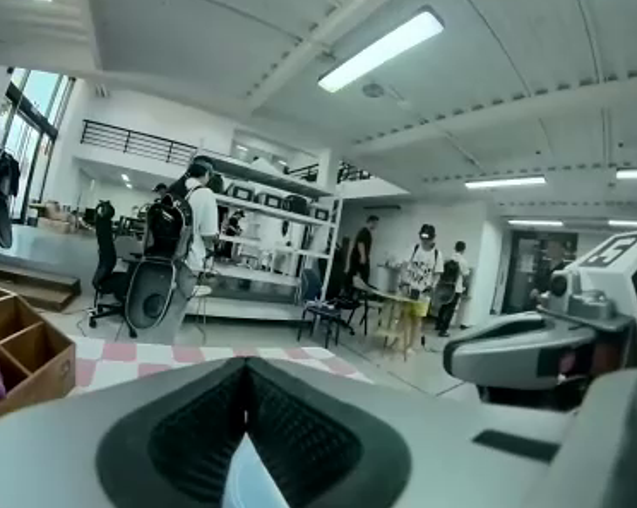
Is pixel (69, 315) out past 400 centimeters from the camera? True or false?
False
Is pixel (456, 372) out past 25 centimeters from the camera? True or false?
False
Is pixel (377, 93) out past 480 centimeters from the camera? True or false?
False
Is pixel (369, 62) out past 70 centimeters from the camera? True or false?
True
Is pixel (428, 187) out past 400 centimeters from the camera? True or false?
True
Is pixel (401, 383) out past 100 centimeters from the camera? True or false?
True
